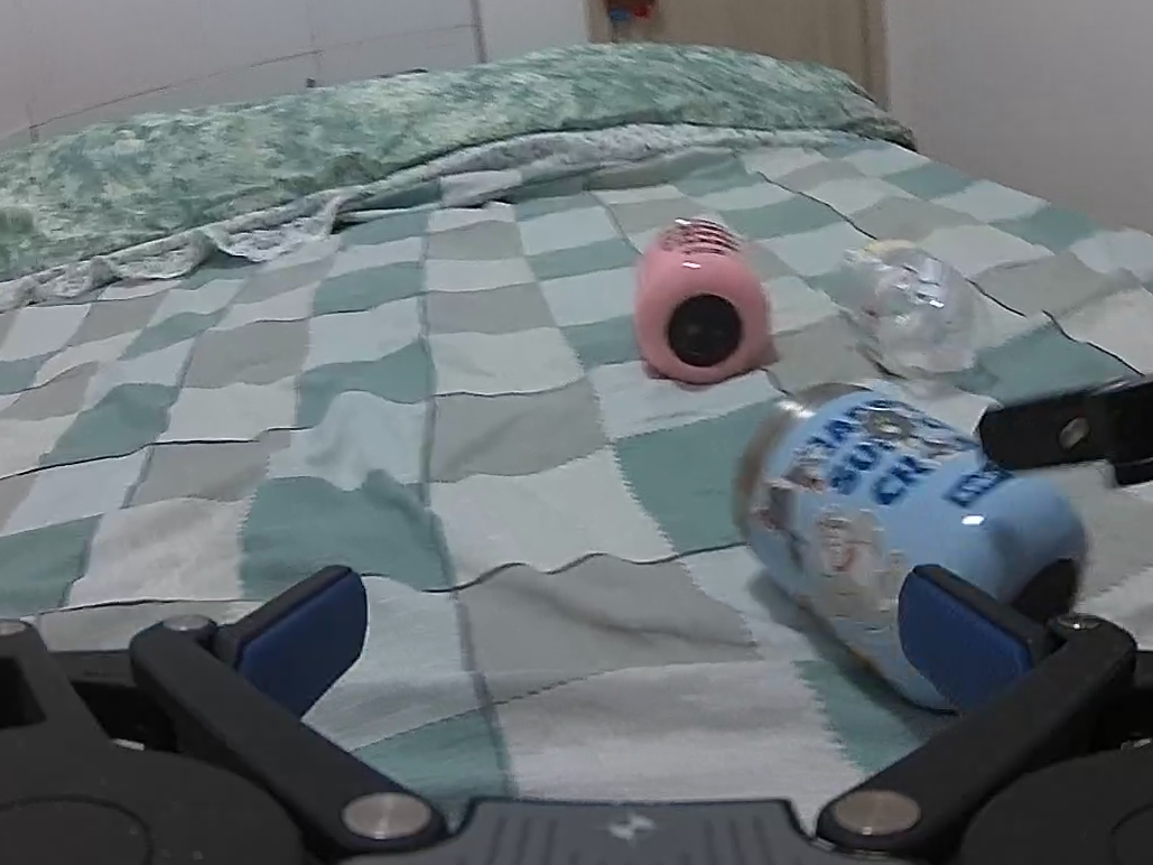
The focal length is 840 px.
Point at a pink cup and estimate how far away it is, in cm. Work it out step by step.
Position in the image: (704, 308)
Edges: (635, 308), (766, 295)
Size in pixels = sqrt((766 - 635)^2 + (308 - 295)^2) = 132 px
True size: about 7.9 cm
Distance = focal length * true size / size in pixels = 840 * 7.9 / 132 = 50.3 cm
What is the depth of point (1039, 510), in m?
0.230
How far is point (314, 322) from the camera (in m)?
0.680
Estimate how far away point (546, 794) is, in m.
0.228
